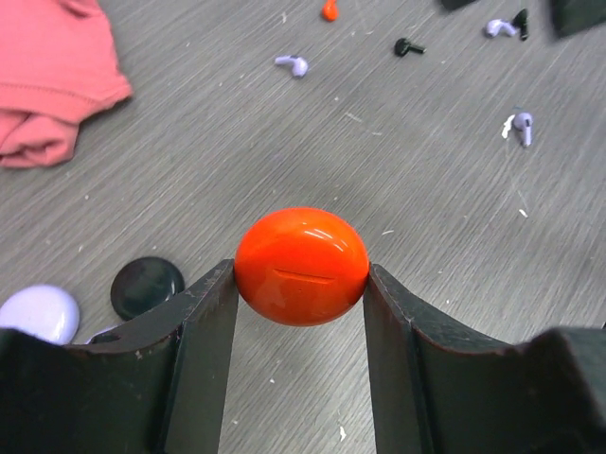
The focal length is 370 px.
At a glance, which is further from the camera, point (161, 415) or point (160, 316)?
point (160, 316)

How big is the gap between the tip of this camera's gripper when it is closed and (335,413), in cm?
14.9

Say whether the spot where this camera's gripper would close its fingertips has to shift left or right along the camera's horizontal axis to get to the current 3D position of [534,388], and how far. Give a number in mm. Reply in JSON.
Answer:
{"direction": "right", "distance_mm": 30}

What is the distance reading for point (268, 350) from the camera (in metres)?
0.260

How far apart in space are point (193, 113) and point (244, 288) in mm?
241

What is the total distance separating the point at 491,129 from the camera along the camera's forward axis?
1.143ft

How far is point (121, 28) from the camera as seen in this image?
353mm

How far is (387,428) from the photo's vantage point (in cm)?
10.3

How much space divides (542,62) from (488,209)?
197 mm

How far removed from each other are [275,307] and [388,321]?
47 mm

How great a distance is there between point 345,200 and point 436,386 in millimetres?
247

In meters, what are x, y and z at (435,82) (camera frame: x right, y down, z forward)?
(0.130, -0.144, 0.363)

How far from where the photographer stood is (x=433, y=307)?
98mm

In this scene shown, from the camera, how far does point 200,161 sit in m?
0.309

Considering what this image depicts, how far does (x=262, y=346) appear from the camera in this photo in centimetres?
26.1

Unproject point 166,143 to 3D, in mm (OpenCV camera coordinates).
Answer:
(-116, -72, 312)

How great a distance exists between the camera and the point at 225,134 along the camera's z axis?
320 millimetres

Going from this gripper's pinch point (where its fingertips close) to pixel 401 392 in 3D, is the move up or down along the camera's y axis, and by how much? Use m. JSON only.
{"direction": "down", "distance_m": 0.022}

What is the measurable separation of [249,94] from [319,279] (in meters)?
0.260

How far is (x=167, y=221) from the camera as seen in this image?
287 mm

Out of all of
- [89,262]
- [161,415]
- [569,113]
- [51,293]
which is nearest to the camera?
[161,415]

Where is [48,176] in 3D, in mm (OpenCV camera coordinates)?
(-203, -42, 292)

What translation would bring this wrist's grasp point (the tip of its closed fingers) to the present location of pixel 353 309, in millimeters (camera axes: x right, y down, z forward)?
(40, 43, 126)

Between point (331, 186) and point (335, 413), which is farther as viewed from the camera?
point (331, 186)

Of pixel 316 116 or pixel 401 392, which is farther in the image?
pixel 316 116

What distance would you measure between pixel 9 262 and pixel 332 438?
260 mm

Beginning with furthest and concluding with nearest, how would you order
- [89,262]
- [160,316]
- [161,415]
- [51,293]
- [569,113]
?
[569,113] > [89,262] > [51,293] > [160,316] > [161,415]
